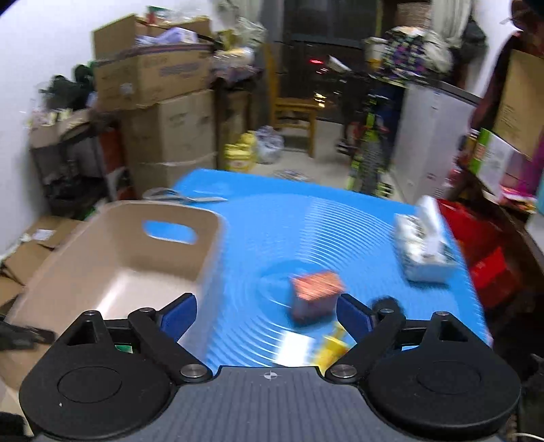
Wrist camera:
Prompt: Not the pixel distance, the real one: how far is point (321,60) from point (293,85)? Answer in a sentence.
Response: The vector from point (321,60) to point (293,85) has a length of 0.47m.

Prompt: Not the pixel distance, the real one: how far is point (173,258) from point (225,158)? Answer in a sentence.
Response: The vector from point (173,258) to point (225,158) has a length of 1.19m.

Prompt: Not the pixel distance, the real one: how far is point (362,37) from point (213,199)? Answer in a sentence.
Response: The vector from point (362,37) to point (213,199) has a length of 2.89m.

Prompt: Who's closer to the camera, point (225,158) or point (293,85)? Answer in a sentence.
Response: When point (225,158) and point (293,85) are compared by distance to the camera, the closer is point (225,158).

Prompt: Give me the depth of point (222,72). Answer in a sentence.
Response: From the viewpoint of this photo, point (222,72) is 1.02m away.

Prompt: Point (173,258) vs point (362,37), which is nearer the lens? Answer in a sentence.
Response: Of point (173,258) and point (362,37), the one in front from the camera's view is point (173,258).

